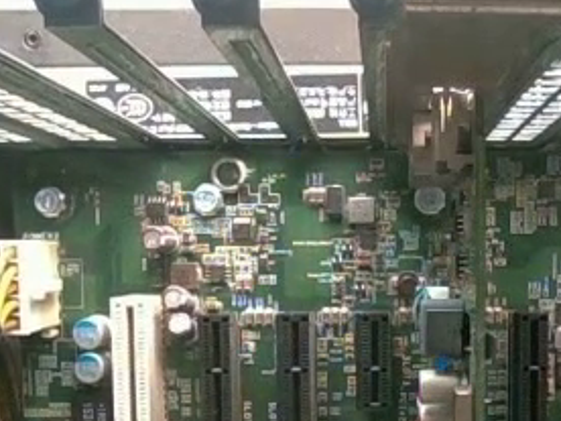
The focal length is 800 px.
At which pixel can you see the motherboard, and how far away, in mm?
[338,342], 213 mm

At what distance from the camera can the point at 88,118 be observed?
184 mm

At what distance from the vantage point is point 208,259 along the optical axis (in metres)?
0.22

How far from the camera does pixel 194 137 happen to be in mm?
212

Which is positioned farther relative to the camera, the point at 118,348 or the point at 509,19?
the point at 118,348

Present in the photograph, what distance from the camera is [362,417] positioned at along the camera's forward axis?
0.21 meters

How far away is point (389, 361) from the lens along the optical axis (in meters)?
0.21

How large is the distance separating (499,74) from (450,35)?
20mm

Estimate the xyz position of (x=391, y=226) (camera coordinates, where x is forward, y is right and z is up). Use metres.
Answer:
(0.213, 0.030, -0.004)

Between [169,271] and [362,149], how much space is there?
61 mm

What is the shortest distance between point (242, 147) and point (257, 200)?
0.56 inches

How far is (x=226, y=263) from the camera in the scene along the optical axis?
21.8cm

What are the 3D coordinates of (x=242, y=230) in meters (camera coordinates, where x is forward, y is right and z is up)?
(0.218, -0.010, -0.006)

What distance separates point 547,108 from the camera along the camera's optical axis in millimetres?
156

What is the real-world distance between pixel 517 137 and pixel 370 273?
5.2cm

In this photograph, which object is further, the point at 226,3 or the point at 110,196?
the point at 110,196

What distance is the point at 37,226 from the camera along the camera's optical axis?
0.23 metres

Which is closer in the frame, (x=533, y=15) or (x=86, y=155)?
(x=533, y=15)
